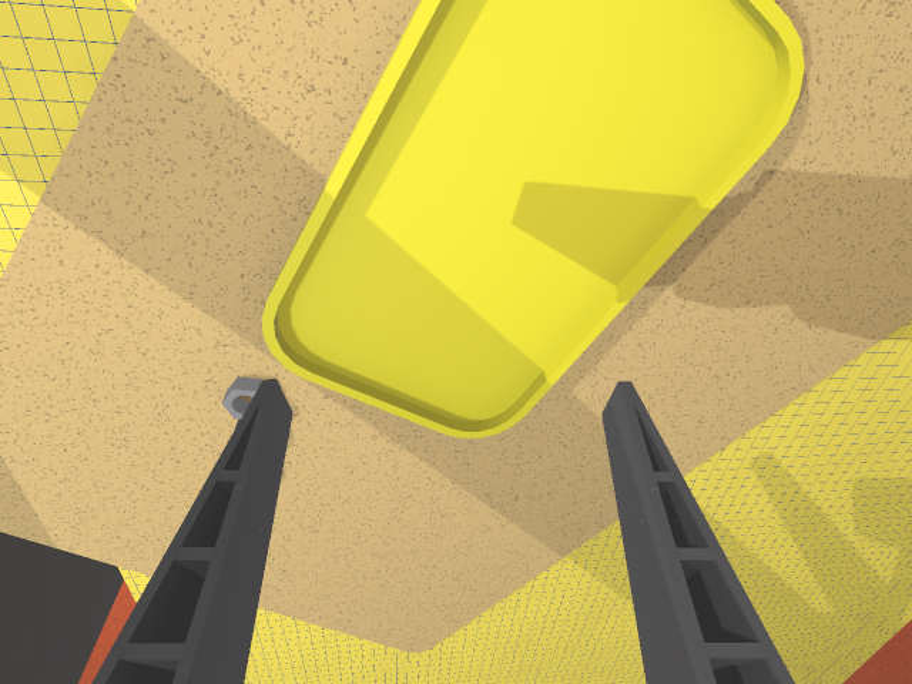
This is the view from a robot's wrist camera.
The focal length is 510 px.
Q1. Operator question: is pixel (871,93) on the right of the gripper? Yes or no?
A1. yes

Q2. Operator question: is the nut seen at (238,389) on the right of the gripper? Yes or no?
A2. no

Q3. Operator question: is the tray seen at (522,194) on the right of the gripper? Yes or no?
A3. yes

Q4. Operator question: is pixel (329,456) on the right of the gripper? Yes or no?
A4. no

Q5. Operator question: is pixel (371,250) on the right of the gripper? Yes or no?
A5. no

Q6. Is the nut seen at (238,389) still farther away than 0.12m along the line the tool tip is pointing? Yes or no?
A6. no

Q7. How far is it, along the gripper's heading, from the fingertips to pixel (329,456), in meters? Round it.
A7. around 0.06m

